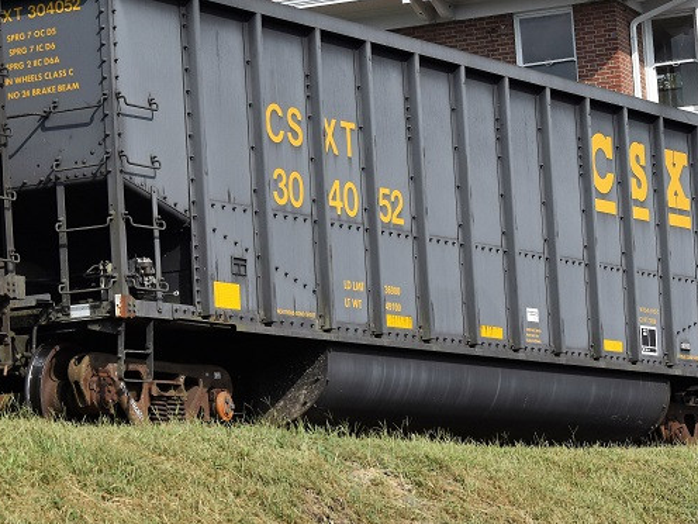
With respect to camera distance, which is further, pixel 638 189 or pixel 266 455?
pixel 638 189

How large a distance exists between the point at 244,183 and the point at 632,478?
13.4 feet

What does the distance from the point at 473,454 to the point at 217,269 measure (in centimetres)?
259

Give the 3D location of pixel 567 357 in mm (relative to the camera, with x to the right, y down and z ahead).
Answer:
(2213, 960, 19655)

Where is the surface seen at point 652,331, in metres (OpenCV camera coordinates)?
(3.29, 0.76, 21.10)

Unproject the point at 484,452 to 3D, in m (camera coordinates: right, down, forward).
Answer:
(1.08, 1.52, 15.49)

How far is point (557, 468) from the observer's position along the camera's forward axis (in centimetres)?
1587

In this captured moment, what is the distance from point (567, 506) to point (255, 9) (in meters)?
5.09

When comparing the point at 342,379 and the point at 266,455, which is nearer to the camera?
the point at 266,455

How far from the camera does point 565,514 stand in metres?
14.3

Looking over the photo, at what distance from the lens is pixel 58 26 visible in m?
15.6

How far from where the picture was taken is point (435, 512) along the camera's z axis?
13.5 metres

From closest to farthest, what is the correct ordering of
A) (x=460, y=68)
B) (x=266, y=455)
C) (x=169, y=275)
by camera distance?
(x=266, y=455) → (x=169, y=275) → (x=460, y=68)

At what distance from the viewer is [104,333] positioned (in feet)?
50.0

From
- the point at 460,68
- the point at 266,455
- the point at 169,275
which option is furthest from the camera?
the point at 460,68

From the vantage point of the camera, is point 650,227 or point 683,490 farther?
point 650,227

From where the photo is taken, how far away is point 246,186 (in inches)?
645

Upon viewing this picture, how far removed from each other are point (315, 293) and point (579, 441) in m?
4.94

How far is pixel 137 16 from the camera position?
15.5 metres

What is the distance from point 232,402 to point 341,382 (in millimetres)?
984

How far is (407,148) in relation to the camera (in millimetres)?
18225

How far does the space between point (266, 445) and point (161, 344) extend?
2.98 meters

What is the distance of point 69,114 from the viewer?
15.4 metres
